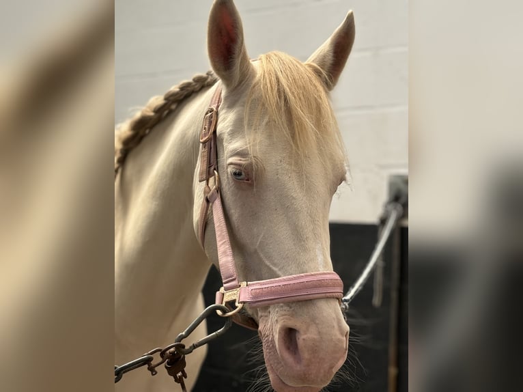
width check, the halter buckle at [231, 298] vs 1 inch: is it wider
Return a boolean.
True
